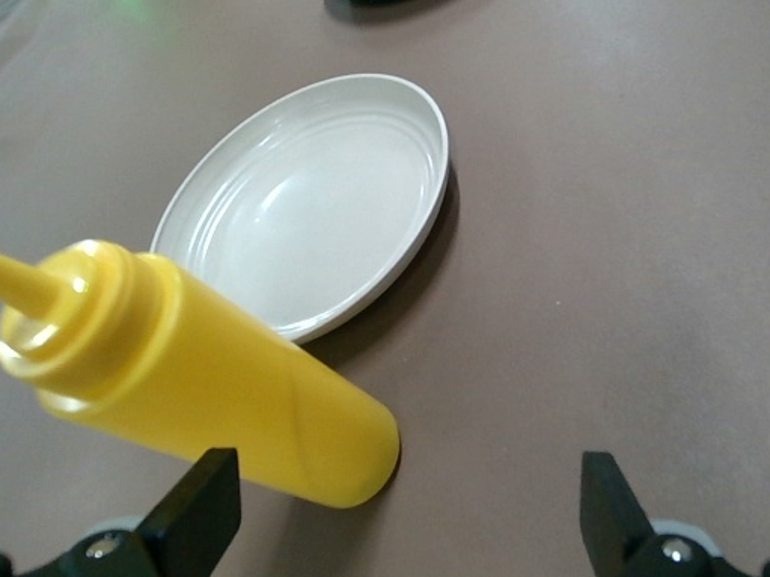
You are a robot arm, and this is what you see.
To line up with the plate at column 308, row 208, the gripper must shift left.
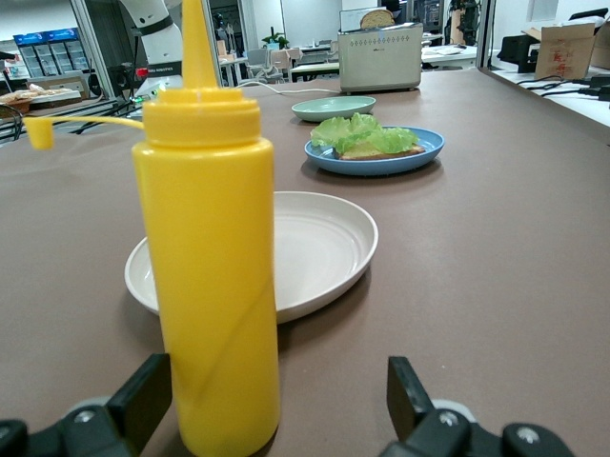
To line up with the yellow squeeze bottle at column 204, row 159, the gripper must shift left.
